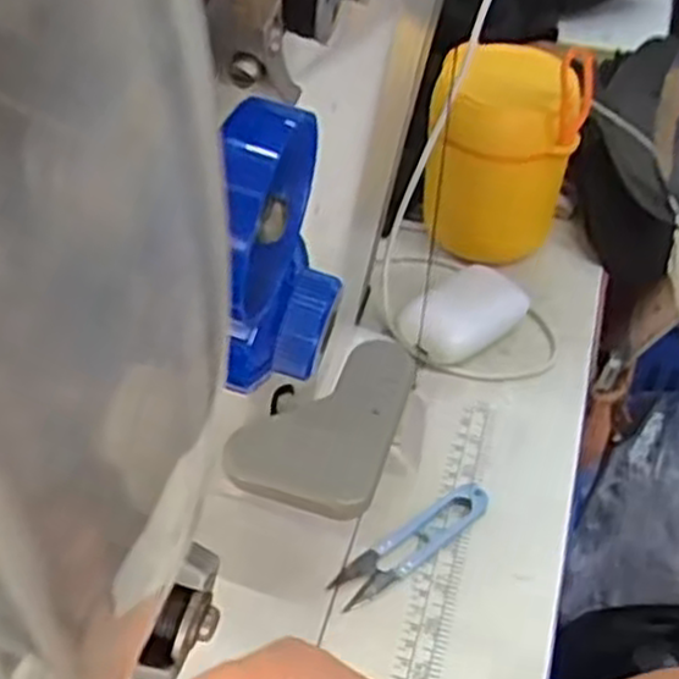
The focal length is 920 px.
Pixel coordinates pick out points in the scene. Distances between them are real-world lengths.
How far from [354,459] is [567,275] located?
28.7 centimetres

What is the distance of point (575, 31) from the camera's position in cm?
88.1

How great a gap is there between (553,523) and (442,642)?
9.6 centimetres

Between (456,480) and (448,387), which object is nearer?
(456,480)

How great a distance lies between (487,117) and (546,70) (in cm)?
5.4

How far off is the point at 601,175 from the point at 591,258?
61 mm

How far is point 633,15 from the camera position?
895mm

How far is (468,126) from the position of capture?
568 millimetres

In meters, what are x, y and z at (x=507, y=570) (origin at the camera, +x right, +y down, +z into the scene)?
(0.089, 0.122, 0.478)

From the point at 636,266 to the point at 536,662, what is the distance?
32.7 cm

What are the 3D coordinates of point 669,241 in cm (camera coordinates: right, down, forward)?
(22.9, -6.8, 63.7)

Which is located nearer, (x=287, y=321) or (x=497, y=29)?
(x=287, y=321)

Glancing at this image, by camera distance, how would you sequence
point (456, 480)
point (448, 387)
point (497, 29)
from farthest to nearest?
point (497, 29)
point (448, 387)
point (456, 480)

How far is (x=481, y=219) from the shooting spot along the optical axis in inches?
24.22

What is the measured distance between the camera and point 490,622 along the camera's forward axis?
1.504 feet

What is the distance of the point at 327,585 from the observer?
1.535 ft

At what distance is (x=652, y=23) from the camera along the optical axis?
0.908m

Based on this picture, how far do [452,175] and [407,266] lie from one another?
3.30 inches

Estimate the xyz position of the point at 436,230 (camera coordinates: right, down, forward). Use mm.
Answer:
(67, -75, 633)

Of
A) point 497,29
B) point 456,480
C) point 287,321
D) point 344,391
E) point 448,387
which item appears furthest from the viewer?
point 497,29

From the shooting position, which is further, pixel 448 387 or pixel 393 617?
pixel 448 387

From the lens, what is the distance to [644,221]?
0.646m

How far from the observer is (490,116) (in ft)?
1.853
